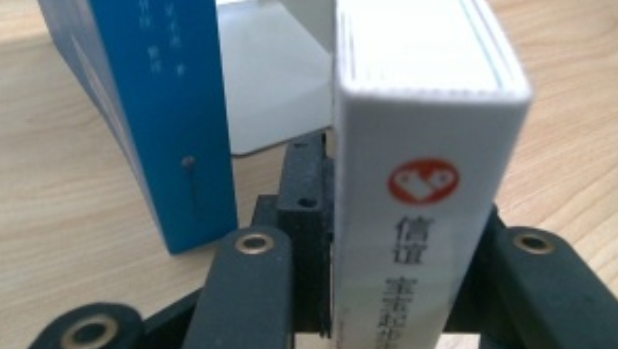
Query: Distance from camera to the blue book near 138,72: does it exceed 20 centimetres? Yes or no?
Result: No
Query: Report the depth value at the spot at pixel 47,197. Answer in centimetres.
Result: About 19.0 centimetres
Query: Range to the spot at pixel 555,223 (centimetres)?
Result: About 19.8 centimetres
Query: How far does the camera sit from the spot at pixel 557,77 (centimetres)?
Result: About 27.1 centimetres
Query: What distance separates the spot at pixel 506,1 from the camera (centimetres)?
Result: About 33.1 centimetres
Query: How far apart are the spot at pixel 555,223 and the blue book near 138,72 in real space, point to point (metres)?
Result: About 0.177 metres
